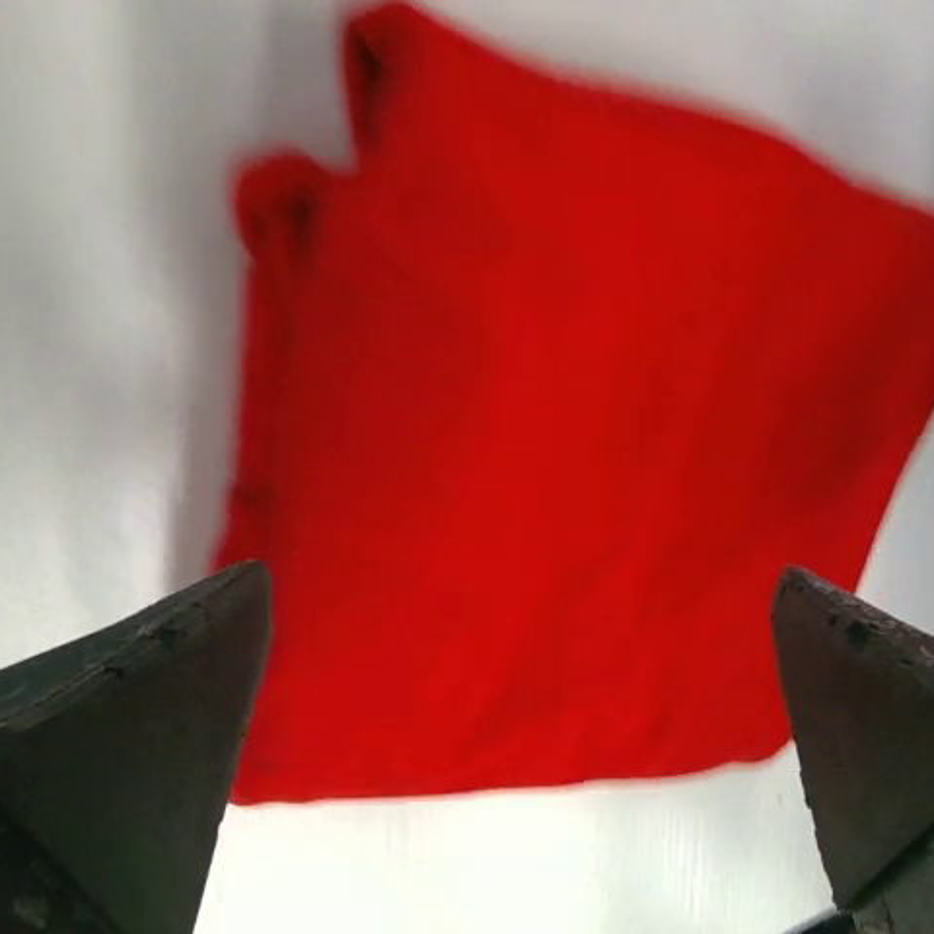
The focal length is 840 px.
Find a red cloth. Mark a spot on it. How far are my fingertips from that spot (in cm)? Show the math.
Where the fingertips would meet: at (513, 581), depth ≈ 14.9 cm
Red cloth: at (610, 329), depth ≈ 26.2 cm
Ahead = object depth - fingertip depth = 26.2 - 14.9 = 11.3 cm
Right of the fingertips ≈ 2.8 cm
Down from the fingertips ≈ -6.4 cm
Total distance = sqrt(ahead^2 + right^2 + down^2) = sqrt(11.3^2 + 2.8^2 + (-6.4)^2) = 13.3 cm
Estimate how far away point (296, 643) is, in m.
0.236
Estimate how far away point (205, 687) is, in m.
0.119
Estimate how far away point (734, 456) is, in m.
0.305
